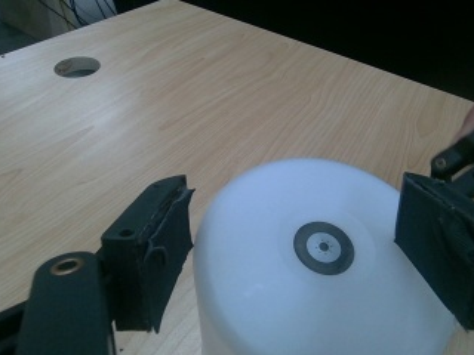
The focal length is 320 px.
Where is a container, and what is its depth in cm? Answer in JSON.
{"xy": [323, 266], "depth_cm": 8.8}
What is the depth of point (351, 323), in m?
0.08
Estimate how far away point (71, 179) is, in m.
0.26
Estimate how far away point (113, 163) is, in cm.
27.4
